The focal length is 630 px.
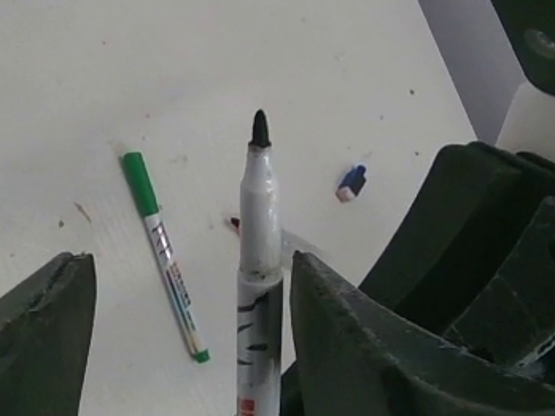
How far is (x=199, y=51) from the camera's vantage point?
45.6cm

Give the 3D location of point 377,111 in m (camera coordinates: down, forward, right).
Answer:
(-0.090, 0.599, 0.092)

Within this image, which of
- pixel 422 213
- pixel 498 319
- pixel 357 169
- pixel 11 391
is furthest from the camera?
pixel 357 169

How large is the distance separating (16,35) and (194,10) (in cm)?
15.0

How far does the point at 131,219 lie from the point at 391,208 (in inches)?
10.81

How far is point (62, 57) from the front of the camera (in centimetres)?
37.3

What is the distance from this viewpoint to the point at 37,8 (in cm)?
36.7

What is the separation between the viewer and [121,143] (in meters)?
0.392

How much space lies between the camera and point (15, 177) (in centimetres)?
33.7

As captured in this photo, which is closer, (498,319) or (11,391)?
(11,391)

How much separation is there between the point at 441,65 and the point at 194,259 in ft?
1.362

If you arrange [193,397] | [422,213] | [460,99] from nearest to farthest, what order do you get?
[422,213], [193,397], [460,99]

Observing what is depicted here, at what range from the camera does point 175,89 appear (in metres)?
0.433

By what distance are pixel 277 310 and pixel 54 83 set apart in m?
0.287

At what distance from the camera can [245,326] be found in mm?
133

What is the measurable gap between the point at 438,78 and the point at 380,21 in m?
0.098

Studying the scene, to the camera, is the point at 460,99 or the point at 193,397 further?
the point at 460,99

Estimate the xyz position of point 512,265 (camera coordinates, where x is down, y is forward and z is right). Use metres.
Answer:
(0.013, 0.152, 0.054)

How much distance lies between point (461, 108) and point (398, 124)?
0.131 meters

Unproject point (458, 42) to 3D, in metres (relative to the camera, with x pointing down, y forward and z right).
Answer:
(-0.187, 0.725, 0.200)

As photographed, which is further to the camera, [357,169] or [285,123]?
[357,169]

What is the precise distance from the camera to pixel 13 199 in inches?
13.13

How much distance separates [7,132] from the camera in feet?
1.110
